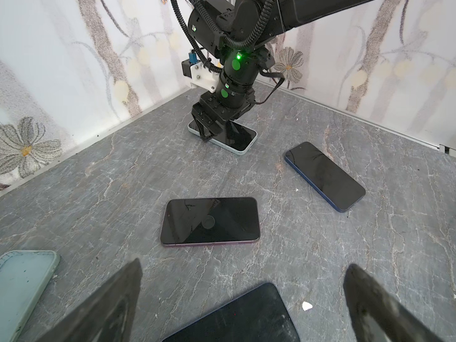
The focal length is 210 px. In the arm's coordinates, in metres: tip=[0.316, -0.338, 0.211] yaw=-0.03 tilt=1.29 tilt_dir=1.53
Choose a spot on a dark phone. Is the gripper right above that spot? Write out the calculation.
Dark phone: pixel (336, 186)
Where the gripper would land: below the image
Offset right in the image ≈ 0.176 m
Offset up in the image ≈ 0.197 m
Image right, in the arm's axes = (cos(yaw), sin(yaw)) = (cos(-0.03), sin(-0.03)) = (1.000, -0.030)
Image up, in the arm's axes = (-sin(yaw), cos(yaw)) = (0.030, 1.000)
Move = offset right · image right + offset up · image up = 0.176 · (1.000, -0.030) + 0.197 · (0.030, 1.000) = (0.182, 0.192) m
Goal = tip + move = (0.316, -0.338) + (0.182, 0.192) = (0.498, -0.146) m
Distance to move = √(0.182² + 0.192²) = 0.265 m
Lined up (within 0.02 m)? 0.265 ≥ 0.02, so no
